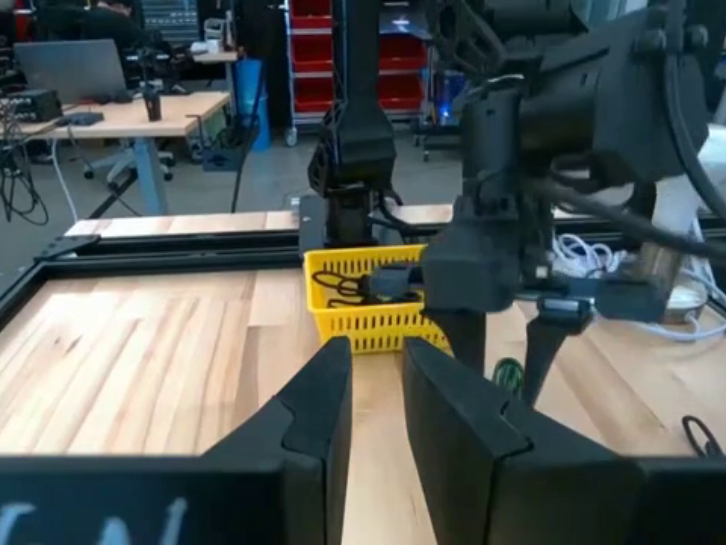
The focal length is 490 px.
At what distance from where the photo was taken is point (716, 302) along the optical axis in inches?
20.60

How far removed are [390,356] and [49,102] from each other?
6.112 feet

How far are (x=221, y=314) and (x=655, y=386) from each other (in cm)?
39.9

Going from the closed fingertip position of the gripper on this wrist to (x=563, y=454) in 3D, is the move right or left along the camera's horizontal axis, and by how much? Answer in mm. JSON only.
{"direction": "right", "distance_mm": 20}

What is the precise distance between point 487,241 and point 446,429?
204mm

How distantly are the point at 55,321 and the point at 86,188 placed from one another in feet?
10.586

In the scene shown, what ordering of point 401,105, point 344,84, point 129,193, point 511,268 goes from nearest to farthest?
point 511,268 < point 344,84 < point 129,193 < point 401,105

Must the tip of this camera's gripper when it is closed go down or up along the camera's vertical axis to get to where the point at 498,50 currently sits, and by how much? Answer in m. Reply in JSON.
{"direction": "up", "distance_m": 0.139}

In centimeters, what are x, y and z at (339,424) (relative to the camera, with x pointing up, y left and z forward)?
(-2.2, 0.4, 7.2)

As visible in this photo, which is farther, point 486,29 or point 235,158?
point 235,158

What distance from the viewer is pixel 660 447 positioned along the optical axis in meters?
0.358

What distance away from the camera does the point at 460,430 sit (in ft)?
0.230

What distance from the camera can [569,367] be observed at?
43.4 cm

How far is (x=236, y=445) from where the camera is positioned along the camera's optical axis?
0.060 metres

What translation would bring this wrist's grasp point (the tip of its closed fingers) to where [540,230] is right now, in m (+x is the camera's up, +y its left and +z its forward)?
(0.044, -0.098, 0.177)

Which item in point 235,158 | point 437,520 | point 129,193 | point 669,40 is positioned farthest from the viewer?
point 129,193

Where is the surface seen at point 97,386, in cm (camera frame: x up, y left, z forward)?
(-9.7, 22.6, 40.1)

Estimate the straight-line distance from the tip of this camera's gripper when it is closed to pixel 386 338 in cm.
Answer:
32.7

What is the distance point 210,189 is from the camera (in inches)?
127.98

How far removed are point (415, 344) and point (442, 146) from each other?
165.57 inches

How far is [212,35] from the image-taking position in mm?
4042

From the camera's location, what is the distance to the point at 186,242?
2.027ft

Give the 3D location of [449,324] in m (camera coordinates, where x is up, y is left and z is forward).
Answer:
(-0.033, -0.054, 0.311)

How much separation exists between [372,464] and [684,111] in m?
0.271

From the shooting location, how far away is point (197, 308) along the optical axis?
1.673ft

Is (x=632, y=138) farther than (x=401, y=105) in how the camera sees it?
No

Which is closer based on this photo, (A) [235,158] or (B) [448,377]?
(B) [448,377]
